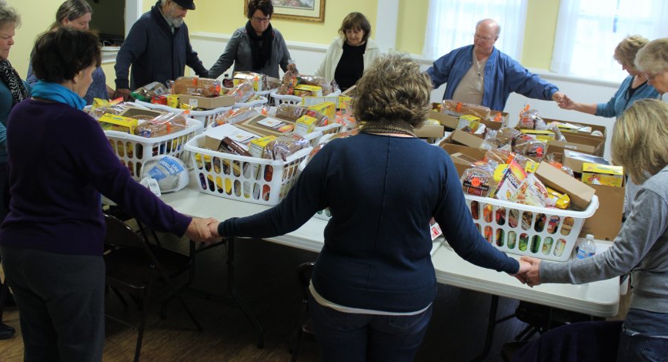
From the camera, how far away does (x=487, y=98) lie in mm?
4676

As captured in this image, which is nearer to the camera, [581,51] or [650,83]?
[650,83]

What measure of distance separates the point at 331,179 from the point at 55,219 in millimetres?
806

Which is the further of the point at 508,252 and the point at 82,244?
the point at 508,252

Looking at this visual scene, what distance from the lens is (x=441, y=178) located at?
1642 millimetres

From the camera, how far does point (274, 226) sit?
180cm

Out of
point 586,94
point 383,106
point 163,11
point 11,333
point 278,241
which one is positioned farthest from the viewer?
point 586,94

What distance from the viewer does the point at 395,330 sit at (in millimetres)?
1713

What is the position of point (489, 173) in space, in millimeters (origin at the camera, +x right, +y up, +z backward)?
(570, 27, -2360)

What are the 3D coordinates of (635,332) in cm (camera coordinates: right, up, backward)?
(86, -43, -183)

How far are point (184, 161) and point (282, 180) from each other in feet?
2.13

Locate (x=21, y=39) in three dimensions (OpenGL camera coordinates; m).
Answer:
(-2.92, 1.32, -6.06)

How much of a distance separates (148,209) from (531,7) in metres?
6.04

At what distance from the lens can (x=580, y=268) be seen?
1926 mm

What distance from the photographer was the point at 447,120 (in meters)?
3.68

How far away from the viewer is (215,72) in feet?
16.3

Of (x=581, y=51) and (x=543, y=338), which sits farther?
(x=581, y=51)

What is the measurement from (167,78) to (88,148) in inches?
118

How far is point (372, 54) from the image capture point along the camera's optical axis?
5.20 metres

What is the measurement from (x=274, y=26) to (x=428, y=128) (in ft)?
17.0

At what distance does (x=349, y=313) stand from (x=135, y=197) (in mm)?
729

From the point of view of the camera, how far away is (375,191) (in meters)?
1.62

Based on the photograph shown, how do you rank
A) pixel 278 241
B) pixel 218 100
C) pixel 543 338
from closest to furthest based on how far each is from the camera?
1. pixel 543 338
2. pixel 278 241
3. pixel 218 100
